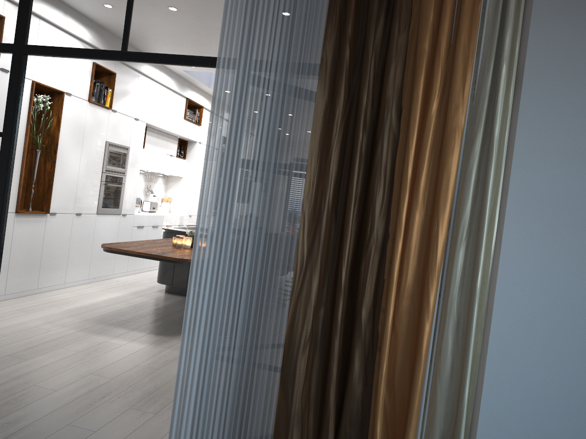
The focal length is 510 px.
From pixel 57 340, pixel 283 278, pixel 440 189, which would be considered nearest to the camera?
pixel 440 189

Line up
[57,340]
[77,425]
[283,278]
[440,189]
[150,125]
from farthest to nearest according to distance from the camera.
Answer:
1. [150,125]
2. [57,340]
3. [77,425]
4. [283,278]
5. [440,189]

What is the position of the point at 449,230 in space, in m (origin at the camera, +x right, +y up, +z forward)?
(0.67, -0.10, 2.17)

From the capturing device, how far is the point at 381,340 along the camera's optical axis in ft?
7.10

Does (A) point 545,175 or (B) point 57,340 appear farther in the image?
(B) point 57,340

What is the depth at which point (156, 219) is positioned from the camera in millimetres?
8568

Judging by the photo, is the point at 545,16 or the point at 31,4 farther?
the point at 31,4

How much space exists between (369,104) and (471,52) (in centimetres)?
47

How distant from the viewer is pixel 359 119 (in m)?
2.15

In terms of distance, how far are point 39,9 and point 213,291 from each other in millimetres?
1982

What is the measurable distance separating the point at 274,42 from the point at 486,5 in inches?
37.0

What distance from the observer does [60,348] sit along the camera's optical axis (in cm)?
417

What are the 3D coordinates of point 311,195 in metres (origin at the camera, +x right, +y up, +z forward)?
(0.08, 0.04, 2.17)

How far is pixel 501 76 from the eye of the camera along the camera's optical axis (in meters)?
2.09

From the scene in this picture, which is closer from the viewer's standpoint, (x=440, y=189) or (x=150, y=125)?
(x=440, y=189)

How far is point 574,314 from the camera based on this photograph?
6.89ft

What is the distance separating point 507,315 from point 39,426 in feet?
8.41

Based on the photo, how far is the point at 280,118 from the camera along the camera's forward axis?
236 centimetres

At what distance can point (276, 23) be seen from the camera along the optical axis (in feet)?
7.81

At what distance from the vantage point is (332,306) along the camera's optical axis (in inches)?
86.1

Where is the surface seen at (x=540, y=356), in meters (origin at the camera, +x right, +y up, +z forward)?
(1.04, -0.63, 2.12)

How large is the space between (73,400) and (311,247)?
2117mm

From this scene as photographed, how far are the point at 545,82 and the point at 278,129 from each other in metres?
1.17
